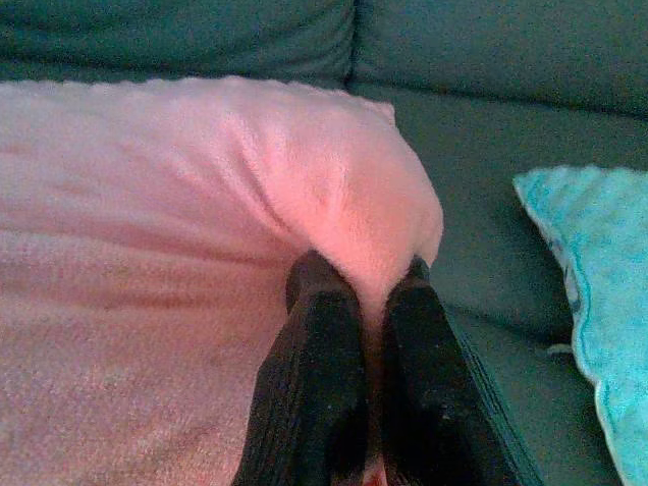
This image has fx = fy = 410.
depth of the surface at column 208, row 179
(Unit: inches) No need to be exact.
~5 inches.
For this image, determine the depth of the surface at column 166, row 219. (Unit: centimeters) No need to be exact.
~11 centimeters.
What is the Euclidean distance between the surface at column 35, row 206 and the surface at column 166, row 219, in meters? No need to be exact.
~0.03 meters.
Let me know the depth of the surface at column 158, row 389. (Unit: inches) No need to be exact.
~3 inches.
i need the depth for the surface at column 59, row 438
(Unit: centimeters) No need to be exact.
~8 centimeters.
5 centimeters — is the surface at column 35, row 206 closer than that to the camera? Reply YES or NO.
NO.
